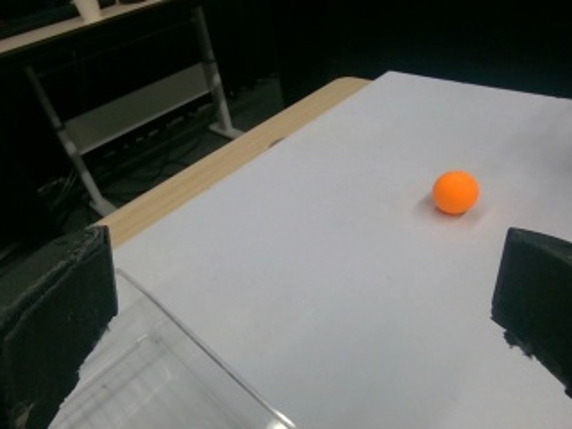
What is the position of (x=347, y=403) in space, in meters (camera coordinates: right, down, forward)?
(0.040, 0.125, 0.258)

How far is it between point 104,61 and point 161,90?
26.4 cm

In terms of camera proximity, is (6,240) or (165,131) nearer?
(6,240)

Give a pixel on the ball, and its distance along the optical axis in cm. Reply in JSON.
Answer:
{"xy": [456, 190], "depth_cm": 35.9}

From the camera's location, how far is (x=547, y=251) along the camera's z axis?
7.2 cm

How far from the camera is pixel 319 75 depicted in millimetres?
1364

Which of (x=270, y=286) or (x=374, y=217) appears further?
(x=374, y=217)

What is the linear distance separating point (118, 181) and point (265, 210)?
1620mm

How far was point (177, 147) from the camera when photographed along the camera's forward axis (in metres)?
2.017

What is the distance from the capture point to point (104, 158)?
6.582ft

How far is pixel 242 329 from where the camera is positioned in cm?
31.2

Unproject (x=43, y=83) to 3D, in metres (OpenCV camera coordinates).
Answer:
(-0.955, -0.518, 1.479)

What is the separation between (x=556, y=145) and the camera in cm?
44.7

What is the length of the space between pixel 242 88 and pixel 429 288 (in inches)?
90.98

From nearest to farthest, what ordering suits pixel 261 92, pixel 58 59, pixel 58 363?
pixel 58 363, pixel 58 59, pixel 261 92

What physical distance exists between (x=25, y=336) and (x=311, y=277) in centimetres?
29.7

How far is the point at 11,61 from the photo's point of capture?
847 millimetres

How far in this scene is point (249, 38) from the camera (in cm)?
231.4
